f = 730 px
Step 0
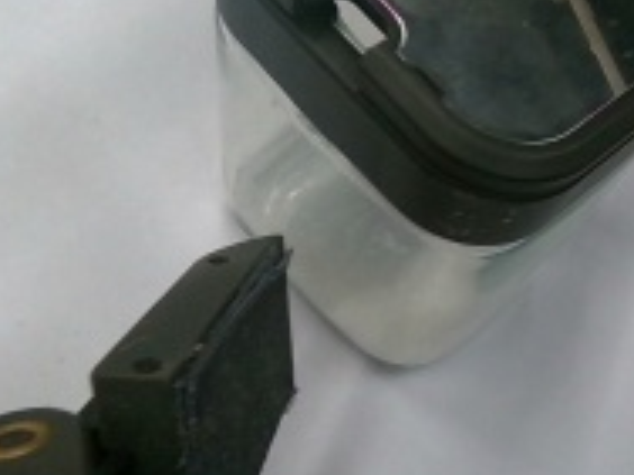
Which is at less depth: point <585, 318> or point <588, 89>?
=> Point <588, 89>.
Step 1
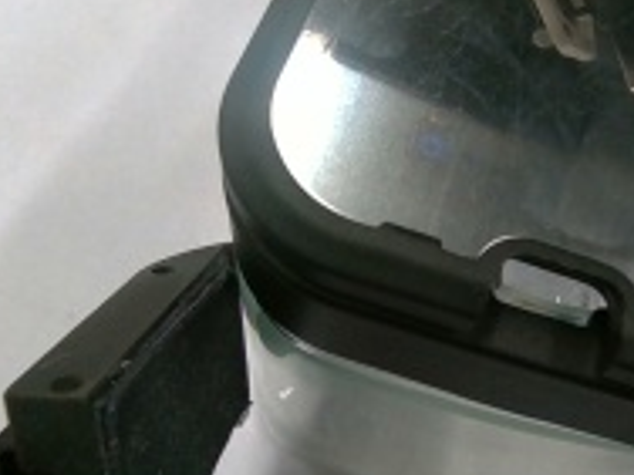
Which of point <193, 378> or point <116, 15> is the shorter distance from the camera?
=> Point <193, 378>.
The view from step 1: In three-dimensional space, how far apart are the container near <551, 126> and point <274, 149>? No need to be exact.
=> 3cm.
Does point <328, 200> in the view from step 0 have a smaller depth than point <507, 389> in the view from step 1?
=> No.
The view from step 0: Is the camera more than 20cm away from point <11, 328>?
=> No.
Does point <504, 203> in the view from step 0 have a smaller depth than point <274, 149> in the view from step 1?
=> No.
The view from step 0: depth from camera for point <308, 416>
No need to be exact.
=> 17cm.
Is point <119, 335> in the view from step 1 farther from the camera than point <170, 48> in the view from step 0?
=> No.
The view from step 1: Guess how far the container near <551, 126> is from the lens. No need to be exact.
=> 8cm.
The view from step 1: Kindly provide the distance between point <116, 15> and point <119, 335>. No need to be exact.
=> 13cm.
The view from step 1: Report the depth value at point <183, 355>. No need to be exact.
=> 8cm.
